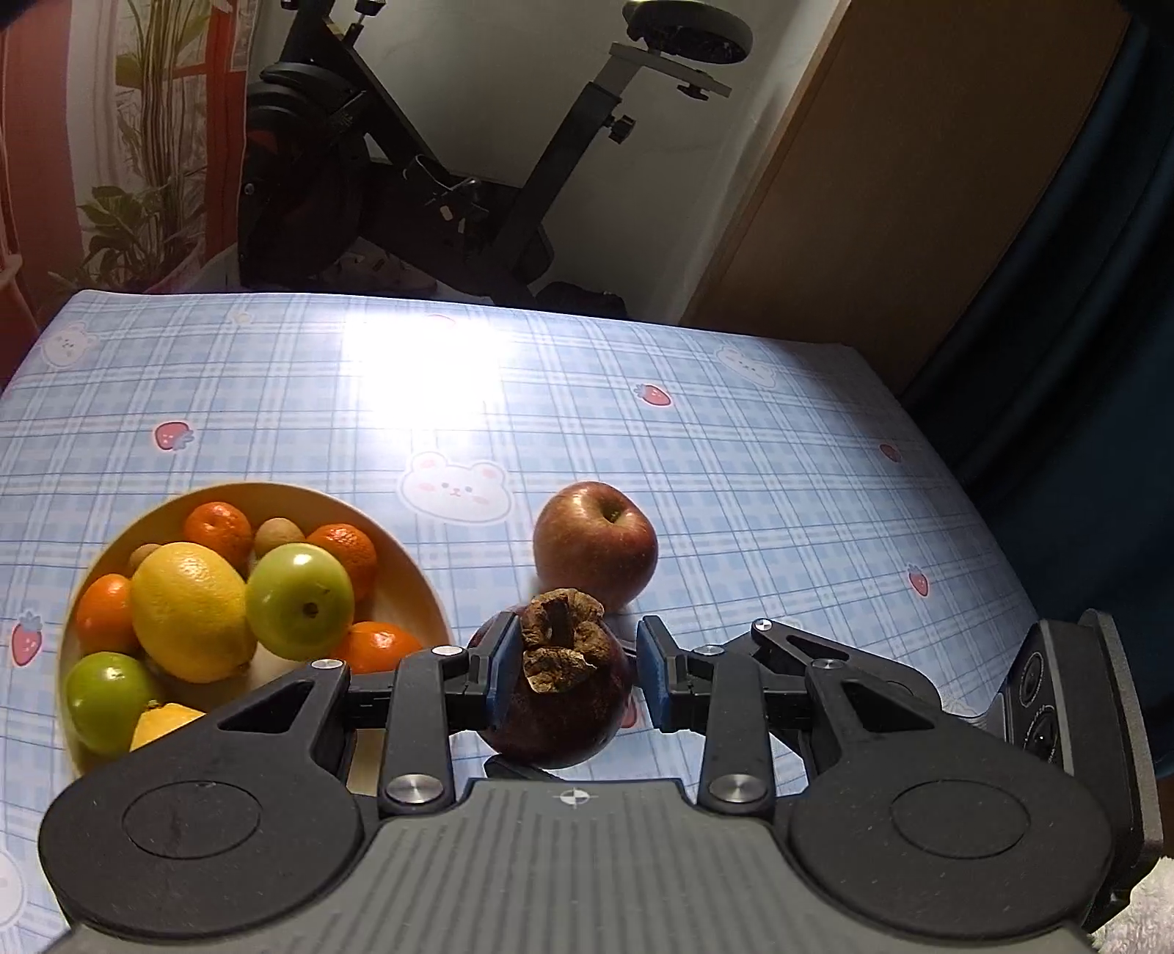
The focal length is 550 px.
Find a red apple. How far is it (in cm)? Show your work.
Pixel: (595, 547)
Edges: (535, 525), (656, 564)
Apparent size = sqrt((656 - 535)^2 + (564 - 525)^2) = 127 px
Real size: about 6.2 cm
Depth = focal length * real size / apparent size = 550 * 6.2 / 127 = 26.9 cm
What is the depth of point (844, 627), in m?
0.33
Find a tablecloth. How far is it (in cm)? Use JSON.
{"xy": [426, 367], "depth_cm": 37.2}
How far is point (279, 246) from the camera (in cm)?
95.3
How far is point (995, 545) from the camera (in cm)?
46.3
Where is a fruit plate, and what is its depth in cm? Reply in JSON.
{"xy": [408, 580], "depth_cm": 24.5}
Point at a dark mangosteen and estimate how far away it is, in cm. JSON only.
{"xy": [562, 704], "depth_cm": 14.6}
